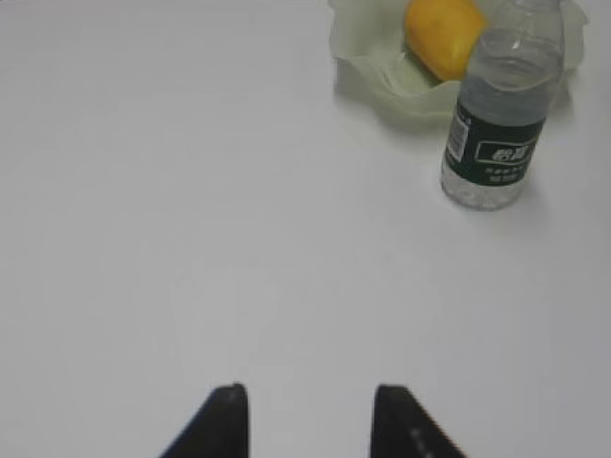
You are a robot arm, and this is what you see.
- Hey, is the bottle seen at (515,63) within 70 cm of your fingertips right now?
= yes
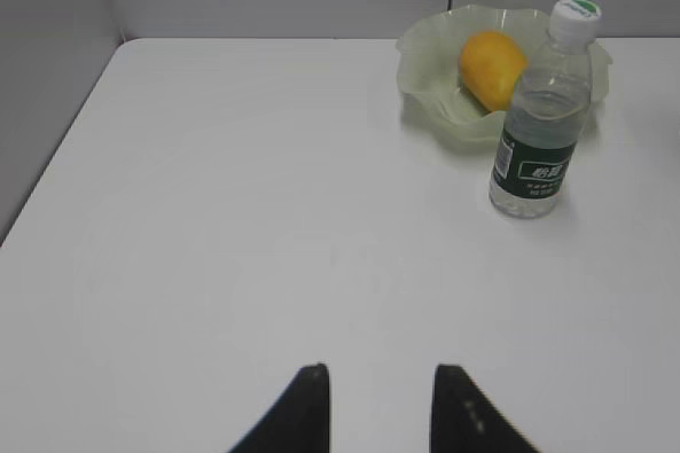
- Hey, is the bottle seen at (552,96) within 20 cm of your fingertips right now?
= no
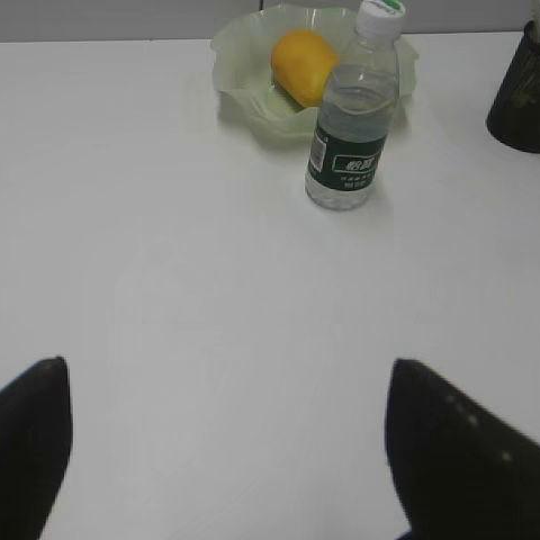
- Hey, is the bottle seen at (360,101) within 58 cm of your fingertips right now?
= yes
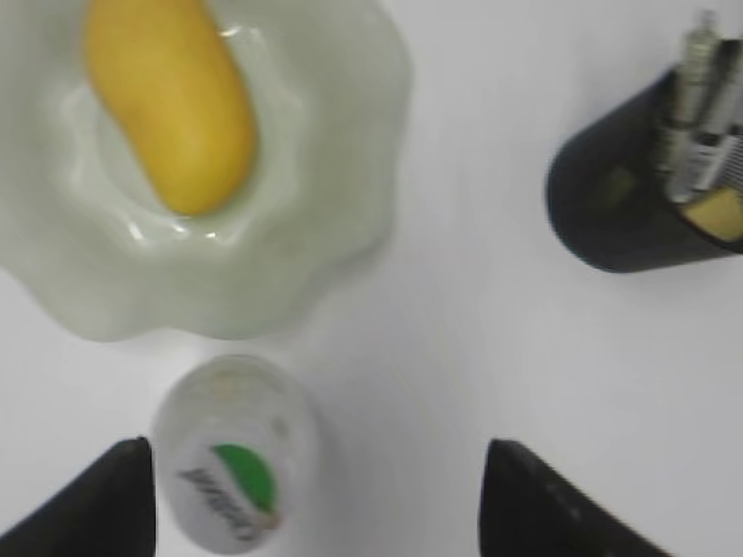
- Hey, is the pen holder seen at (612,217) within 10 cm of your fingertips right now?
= no
